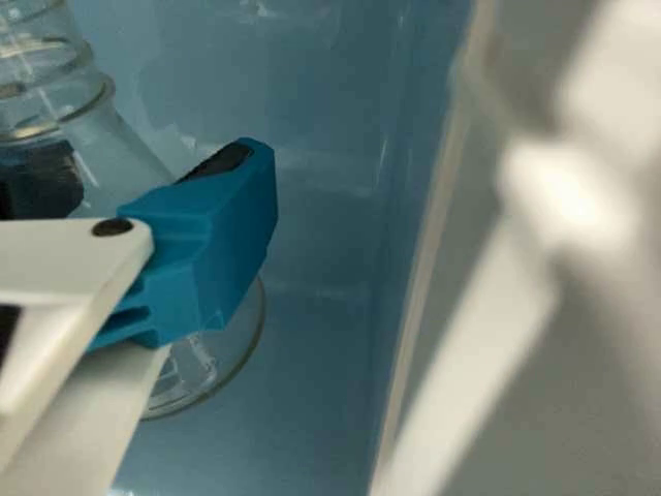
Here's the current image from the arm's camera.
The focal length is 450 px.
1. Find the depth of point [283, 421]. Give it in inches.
7.9 inches.
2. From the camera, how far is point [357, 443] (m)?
0.193 metres.
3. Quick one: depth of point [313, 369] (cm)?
22.6 centimetres.
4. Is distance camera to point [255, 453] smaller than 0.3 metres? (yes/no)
Yes.
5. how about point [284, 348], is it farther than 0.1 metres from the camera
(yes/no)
Yes.
